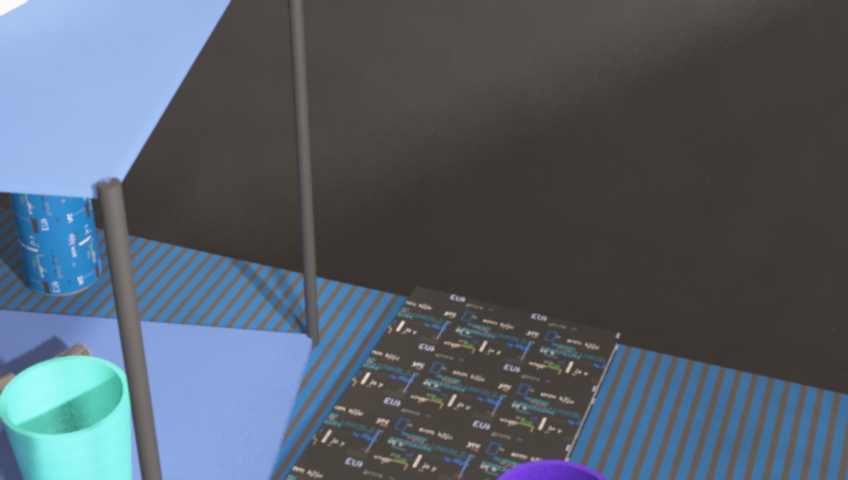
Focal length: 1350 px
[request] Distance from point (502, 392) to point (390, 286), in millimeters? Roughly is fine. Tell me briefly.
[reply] Best guess: 525 millimeters.
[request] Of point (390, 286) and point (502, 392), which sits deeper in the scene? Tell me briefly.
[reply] Point (390, 286).
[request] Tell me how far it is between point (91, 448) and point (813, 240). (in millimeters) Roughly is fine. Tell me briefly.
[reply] About 712 millimeters.
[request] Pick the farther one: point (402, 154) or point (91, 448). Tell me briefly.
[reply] Probably point (402, 154).
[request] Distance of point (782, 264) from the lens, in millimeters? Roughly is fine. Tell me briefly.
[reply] Somewhere near 1196 millimeters.
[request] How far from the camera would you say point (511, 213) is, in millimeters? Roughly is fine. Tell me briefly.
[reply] Roughly 1270 millimeters.
